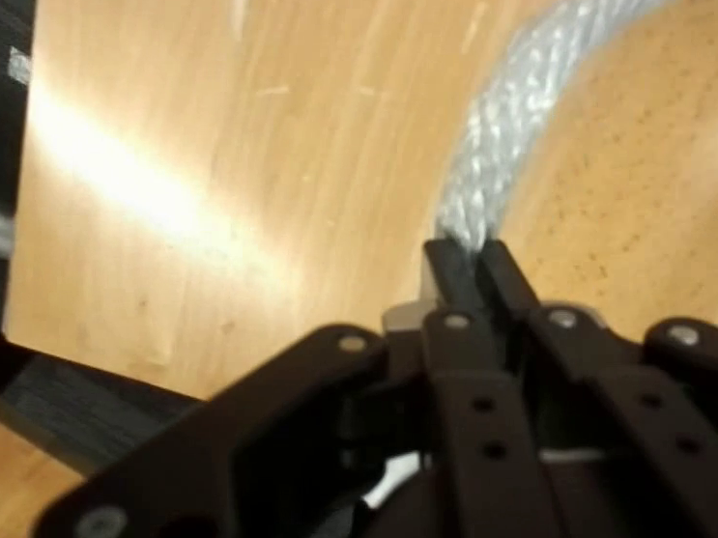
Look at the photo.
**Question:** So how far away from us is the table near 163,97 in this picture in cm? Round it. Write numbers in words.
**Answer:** twenty-nine centimetres

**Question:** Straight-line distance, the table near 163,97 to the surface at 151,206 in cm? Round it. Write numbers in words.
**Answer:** five centimetres

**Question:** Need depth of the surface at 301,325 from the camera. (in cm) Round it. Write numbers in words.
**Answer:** thirty-two centimetres

